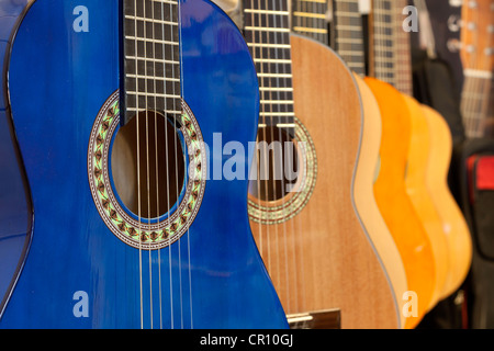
**Actual length of the guitar sound hole at 149,163, please.
(1) 0.091 m
(2) 0.174 m**
(1) 0.091 m

**What's the camera's distance to the guitar sound hole at 149,163?
(1) 1.637 m
(2) 0.450 m
(3) 0.236 m
(4) 0.858 m**
(4) 0.858 m

